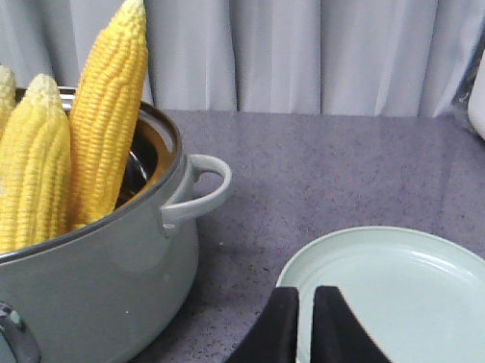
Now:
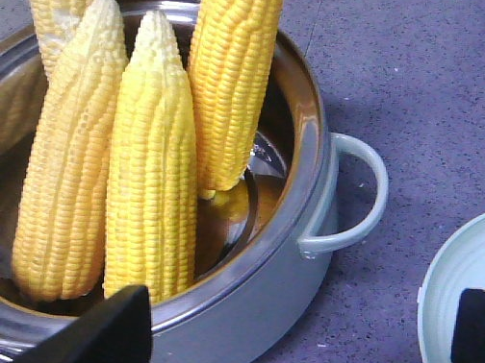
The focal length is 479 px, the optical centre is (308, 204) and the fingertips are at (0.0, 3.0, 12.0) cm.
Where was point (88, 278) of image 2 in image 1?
out of view
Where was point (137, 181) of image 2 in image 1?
[15, 180]
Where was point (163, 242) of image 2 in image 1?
[34, 232]
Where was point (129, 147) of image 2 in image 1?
[12, 156]
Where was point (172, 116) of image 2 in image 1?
[53, 137]
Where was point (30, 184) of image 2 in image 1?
out of view
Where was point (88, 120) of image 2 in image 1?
out of view
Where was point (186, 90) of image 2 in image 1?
[66, 124]
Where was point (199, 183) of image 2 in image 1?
[70, 211]
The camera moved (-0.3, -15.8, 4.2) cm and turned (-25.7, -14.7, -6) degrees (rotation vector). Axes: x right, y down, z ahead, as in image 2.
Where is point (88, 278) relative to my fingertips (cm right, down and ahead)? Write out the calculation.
In image 1: out of view, so can't triangulate
Depth: about 30.1 cm
Right of the camera = (x - centre x) * depth / focal length = (88 - 308) * 30.1 / 479 = -13.8 cm
Down from the camera = (y - centre y) * depth / focal length = (278 - 204) * 30.1 / 479 = 4.7 cm
From the fingertips = (right, down, depth) - fingertips = (-13.8, 4.7, 30.1) - (0.0, 3.0, 12.0) = (-13.8, 1.7, 18.1) cm
Between the fingers? no
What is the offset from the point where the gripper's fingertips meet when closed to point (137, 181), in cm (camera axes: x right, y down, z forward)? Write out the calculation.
In image 1: (15, 180)
Lens distortion: small
Without the rotation = (15, 180) rotated by (25.7, 14.7, 6) degrees = (153, -67)
Parallax in y = -67 - 181 = -248 px
Pixels from centre = -67 - 204 = -271 px
Depth = (focal length * move down - pixels from centre * move ahead) / parallax = (479 * (-15.8) - (-271) * 4.2) / (-248) = (-7568.2 - (-1138.2)) / (-248) = -6430 / (-248) = 25.9 cm
Right of the camera = (x - centre x) * depth / focal length = (137 - 308) * 25.9 / 479 = -9.2 cm
Down from the camera = (y - centre y) * depth / focal length = (181 - 204) * 25.9 / 479 = -1.2 cm
From the fingertips = (right, down, depth) - fingertips = (-9.2, -1.2, 25.9) - (0.0, 3.0, 12.0) = (-9.2, -4.2, 13.9) cm
Between the fingers? no
